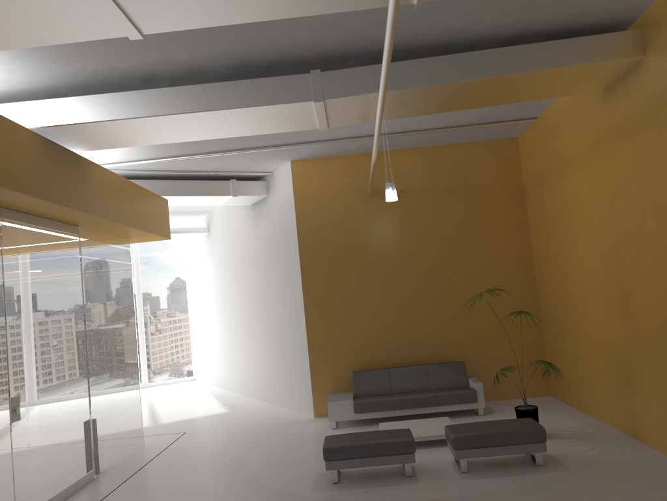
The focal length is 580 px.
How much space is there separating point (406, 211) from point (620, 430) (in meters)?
4.74

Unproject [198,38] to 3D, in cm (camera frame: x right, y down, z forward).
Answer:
(-124, -195, 532)

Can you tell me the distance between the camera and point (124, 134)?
21.0ft

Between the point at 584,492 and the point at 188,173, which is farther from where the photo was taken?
the point at 188,173

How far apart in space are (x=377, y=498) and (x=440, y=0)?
4715 millimetres

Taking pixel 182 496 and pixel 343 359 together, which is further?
pixel 343 359

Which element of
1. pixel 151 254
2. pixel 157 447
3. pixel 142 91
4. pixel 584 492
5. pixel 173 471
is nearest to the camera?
pixel 584 492

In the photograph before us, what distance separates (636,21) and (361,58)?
2814mm

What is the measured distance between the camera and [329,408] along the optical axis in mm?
8909

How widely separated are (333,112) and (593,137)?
131 inches

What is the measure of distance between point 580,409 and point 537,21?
5619mm

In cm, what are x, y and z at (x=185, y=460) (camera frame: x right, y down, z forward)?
(-203, 287, 789)

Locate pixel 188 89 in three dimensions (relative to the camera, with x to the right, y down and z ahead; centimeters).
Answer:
(-149, -166, 593)

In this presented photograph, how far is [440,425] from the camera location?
7840 mm

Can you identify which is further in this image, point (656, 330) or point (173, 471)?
point (173, 471)

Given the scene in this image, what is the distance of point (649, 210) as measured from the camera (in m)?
5.99

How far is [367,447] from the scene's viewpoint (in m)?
6.27

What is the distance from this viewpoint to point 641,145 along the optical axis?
237 inches

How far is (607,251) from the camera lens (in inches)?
278

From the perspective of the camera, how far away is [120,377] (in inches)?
337

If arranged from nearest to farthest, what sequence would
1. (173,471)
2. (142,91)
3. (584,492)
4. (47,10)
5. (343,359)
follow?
1. (47,10)
2. (584,492)
3. (142,91)
4. (173,471)
5. (343,359)

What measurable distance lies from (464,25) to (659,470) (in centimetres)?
478

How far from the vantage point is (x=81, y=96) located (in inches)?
235
